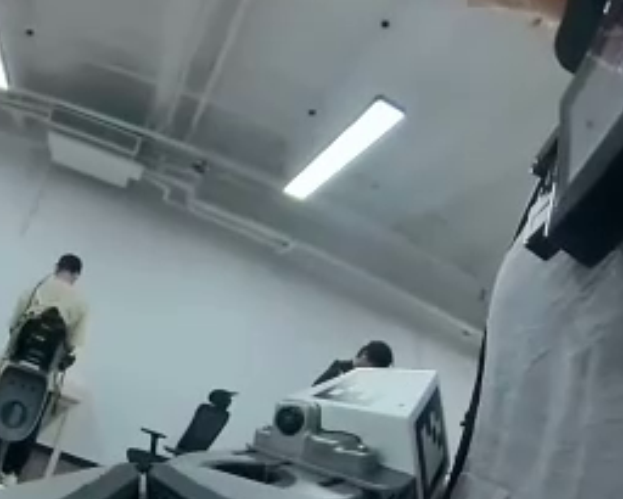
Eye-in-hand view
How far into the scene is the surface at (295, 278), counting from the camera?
The depth is 434.0 cm.

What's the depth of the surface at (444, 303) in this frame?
About 521.8 cm from the camera.

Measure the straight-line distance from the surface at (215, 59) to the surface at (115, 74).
Roughly 93.5 cm.

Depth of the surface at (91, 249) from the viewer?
The camera is 319.0 cm from the surface at (91, 249).

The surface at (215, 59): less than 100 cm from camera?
No

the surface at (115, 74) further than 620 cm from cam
No

